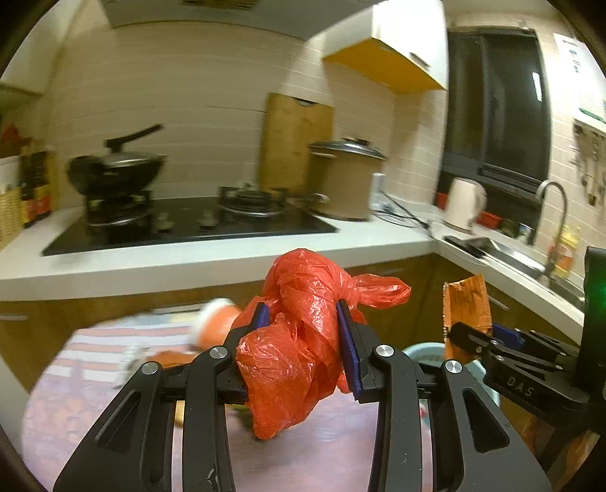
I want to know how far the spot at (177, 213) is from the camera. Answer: The spot at (177, 213) sits 537 mm from the camera.
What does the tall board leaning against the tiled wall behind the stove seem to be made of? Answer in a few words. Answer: Wood
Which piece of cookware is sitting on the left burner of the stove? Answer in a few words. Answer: A black lidded wok
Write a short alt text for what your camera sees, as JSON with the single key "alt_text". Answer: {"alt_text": "A robot gripper holds a crumpled plastic bag above a cluttered table in a kitchen with a stove and a sink."}
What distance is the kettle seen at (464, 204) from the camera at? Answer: The z-distance from the camera to the kettle seen at (464, 204) is 834 mm.
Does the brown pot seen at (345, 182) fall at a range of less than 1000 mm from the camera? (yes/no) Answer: Yes.
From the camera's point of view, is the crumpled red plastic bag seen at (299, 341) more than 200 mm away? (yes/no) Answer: No.
